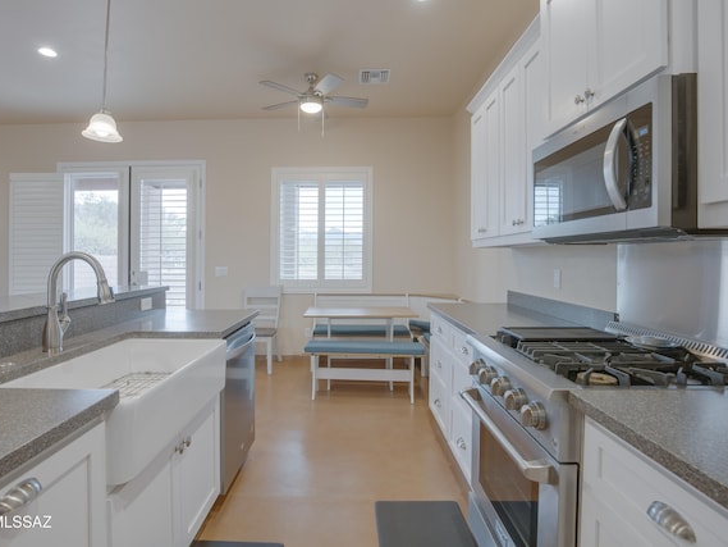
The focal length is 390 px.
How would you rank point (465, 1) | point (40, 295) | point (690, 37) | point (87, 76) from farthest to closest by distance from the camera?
point (87, 76) → point (465, 1) → point (40, 295) → point (690, 37)

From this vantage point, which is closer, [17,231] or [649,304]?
[649,304]

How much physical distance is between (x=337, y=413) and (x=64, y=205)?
14.7ft

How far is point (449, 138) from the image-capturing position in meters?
4.92

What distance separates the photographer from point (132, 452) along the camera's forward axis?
1026 mm

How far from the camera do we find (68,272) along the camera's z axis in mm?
4873

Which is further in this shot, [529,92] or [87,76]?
[87,76]

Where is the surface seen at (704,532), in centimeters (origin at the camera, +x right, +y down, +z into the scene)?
(56, 43, 67)

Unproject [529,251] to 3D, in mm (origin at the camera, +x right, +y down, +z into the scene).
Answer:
(1170, -154, 2842)

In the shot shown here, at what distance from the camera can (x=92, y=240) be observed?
4.95 m

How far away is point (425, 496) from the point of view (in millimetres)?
2098

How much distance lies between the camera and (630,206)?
1.18 meters

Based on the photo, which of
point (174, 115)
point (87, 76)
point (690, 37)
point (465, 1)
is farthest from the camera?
point (174, 115)

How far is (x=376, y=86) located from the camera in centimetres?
402

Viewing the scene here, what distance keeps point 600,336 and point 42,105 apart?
5799mm

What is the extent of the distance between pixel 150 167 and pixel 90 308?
12.2 ft

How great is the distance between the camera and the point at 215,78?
12.5 feet

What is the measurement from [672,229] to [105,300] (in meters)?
1.77

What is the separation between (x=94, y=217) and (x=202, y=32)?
3.15 meters

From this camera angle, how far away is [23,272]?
194 inches

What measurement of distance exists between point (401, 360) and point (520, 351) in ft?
10.2

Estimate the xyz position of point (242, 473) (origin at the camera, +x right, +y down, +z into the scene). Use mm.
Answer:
(-711, 1164, 2263)
